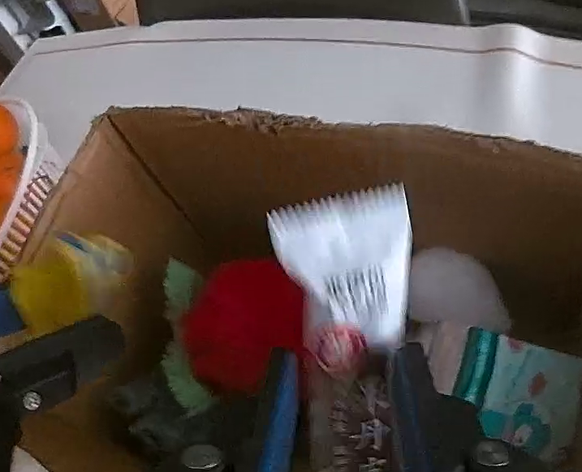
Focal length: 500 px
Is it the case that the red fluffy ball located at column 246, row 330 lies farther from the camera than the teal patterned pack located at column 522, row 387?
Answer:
Yep
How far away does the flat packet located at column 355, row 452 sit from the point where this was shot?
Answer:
11.1 cm
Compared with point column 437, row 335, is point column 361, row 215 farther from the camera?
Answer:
Nope
